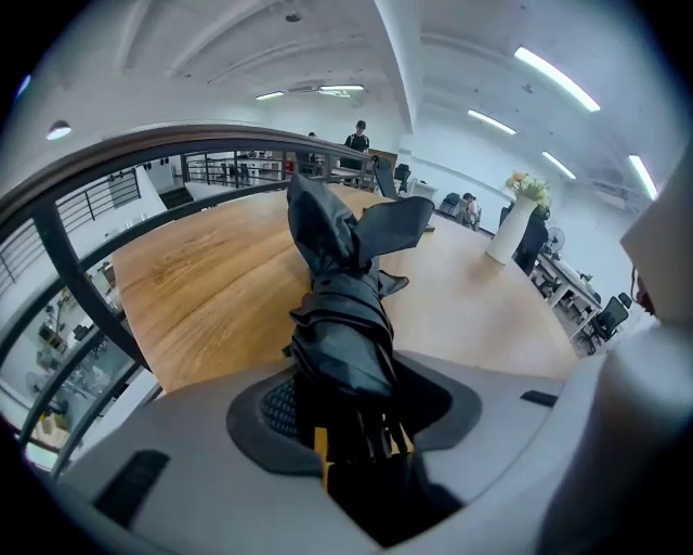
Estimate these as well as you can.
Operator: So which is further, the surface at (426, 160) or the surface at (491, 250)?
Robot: the surface at (426, 160)
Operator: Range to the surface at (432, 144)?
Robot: 4233 mm
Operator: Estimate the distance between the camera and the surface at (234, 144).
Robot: 415 mm
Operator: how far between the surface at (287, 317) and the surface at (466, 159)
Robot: 6927 mm
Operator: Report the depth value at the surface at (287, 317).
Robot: 175 mm
